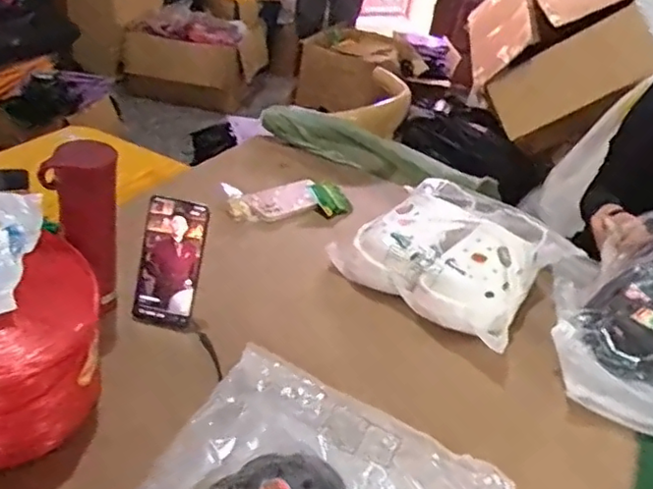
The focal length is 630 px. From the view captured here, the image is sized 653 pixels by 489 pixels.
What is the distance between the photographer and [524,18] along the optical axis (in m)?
2.548

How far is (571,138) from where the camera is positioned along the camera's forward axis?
250.9cm

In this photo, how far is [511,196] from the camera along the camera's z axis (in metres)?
2.668

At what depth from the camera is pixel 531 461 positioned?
73.4cm

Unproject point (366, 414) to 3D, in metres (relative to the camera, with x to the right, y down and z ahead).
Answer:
(0.044, 0.189, 0.705)

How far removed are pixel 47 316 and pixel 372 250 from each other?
0.480 m

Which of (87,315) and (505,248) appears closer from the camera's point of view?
(87,315)

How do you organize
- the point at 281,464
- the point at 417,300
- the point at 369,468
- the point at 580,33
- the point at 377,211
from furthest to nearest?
the point at 580,33 > the point at 377,211 > the point at 417,300 > the point at 369,468 > the point at 281,464

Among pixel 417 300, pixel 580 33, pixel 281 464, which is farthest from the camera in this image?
pixel 580 33

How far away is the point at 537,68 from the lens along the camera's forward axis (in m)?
2.526

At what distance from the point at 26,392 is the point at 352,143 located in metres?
0.980

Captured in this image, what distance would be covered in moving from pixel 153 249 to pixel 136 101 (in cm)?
206.0

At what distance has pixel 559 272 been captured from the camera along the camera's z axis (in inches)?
41.66

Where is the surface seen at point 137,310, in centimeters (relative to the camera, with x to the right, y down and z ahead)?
(-23.3, 8.2, 76.3)

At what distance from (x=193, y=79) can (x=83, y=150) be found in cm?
228.4

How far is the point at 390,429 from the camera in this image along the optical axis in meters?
0.698

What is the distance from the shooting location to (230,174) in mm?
1185

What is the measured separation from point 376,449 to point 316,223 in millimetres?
482

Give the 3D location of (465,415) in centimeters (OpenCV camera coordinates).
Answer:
(16.8, 20.8, 78.1)

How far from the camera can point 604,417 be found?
31.17 inches

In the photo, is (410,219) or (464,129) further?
(464,129)

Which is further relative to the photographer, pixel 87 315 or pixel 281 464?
pixel 87 315

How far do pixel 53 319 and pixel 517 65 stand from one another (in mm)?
2334
